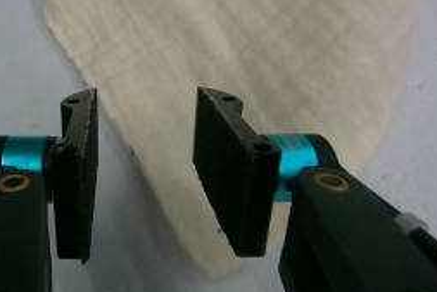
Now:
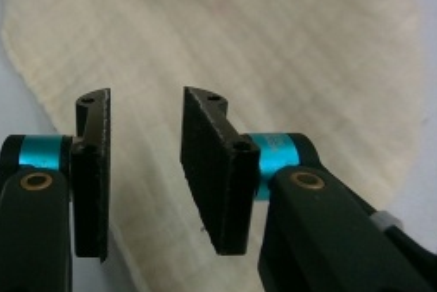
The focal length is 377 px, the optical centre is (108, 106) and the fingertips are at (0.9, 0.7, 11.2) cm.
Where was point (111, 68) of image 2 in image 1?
[137, 24]
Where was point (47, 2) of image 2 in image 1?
out of view
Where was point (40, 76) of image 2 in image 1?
[70, 32]
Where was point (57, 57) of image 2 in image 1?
[87, 14]
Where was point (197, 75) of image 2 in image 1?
[223, 23]
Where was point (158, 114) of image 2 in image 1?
[184, 66]
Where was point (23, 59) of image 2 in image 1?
[54, 15]
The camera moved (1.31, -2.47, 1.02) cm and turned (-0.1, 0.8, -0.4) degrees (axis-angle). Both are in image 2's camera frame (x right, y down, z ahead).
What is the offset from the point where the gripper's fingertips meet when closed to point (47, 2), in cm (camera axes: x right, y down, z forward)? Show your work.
In image 1: out of view, so can't triangulate
Estimated depth ≈ 16.8 cm
Right of the camera = (x - centre x) × depth / focal length = (47 - 108) × 16.8 / 377 = -2.7 cm
Down from the camera = (y - centre y) × depth / focal length = (2 - 106) × 16.8 / 377 = -4.6 cm
Offset = (right, down, depth) - fingertips = (-2.7, -4.6, 16.8) - (0.9, 0.7, 11.2) = (-3.6, -5.3, 5.6) cm
Between the fingers? no
